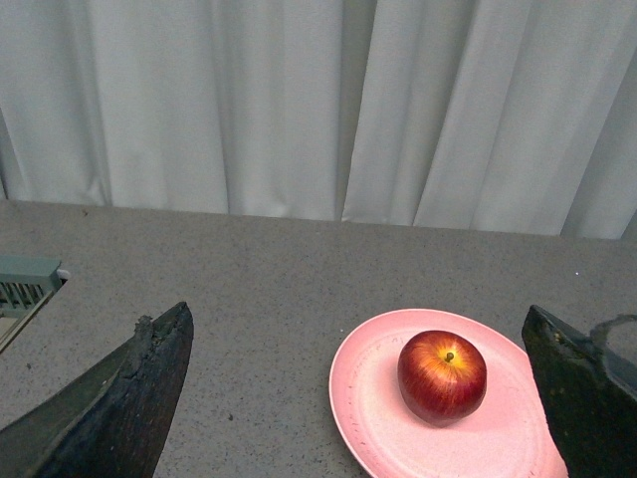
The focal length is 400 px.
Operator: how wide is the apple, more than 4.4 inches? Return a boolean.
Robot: False
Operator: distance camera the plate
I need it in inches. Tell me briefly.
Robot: 15.5 inches.
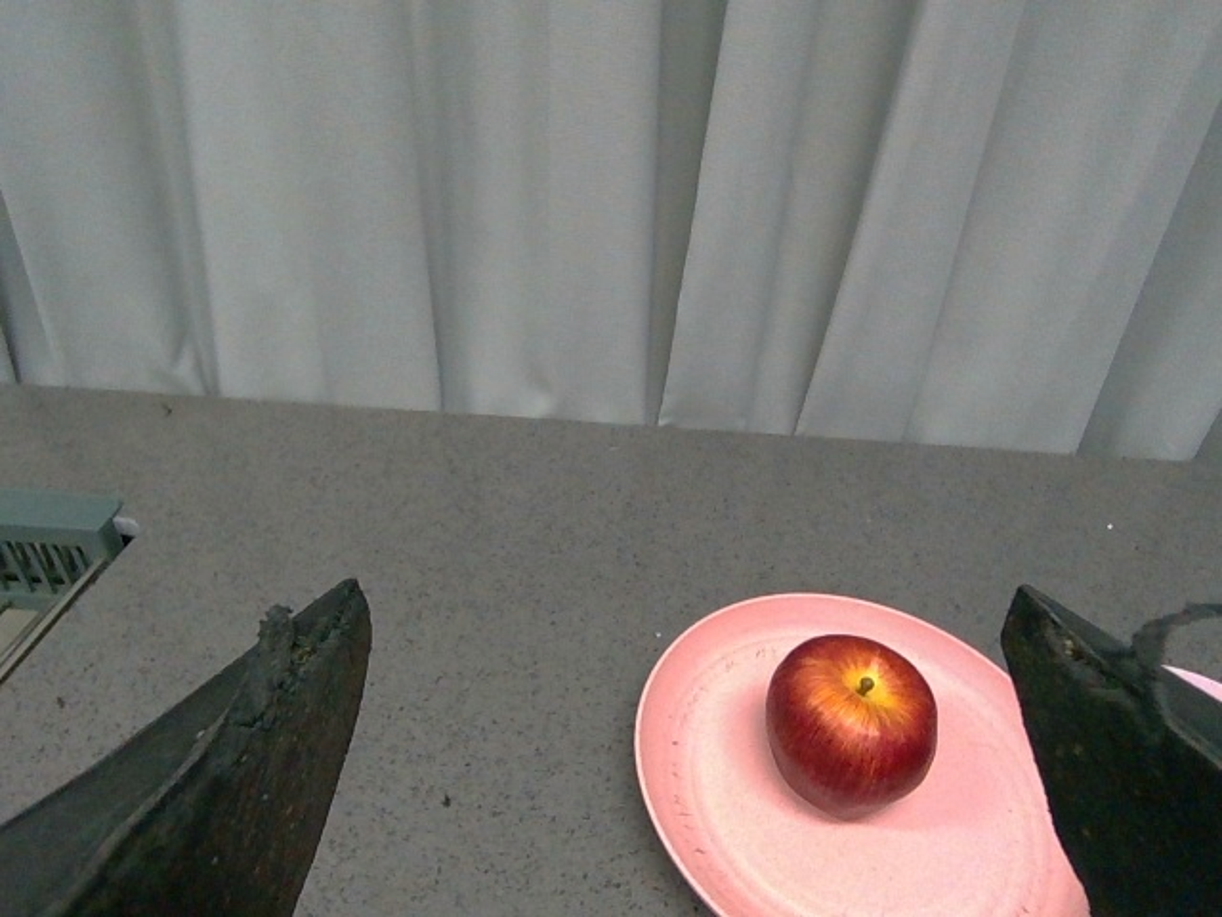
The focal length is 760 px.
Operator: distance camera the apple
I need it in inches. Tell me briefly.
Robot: 13.5 inches.
